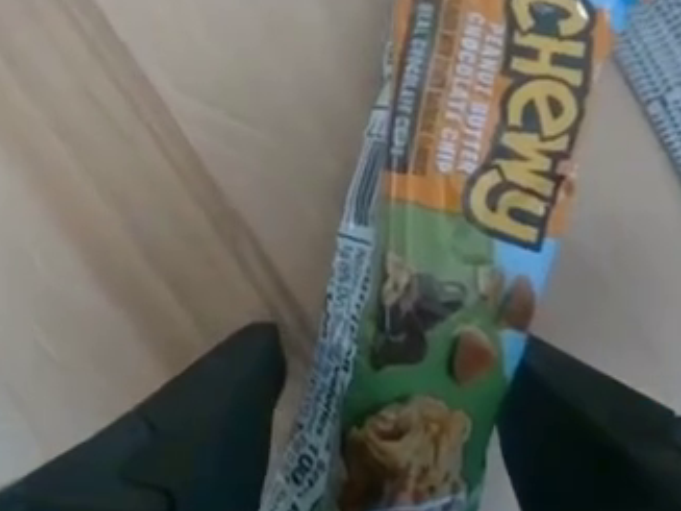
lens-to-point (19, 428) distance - 4.0 inches
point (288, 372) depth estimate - 4.1 inches
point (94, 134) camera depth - 3.8 inches
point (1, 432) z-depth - 4.0 inches
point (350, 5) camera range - 3.7 inches
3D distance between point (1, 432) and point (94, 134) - 1.9 inches
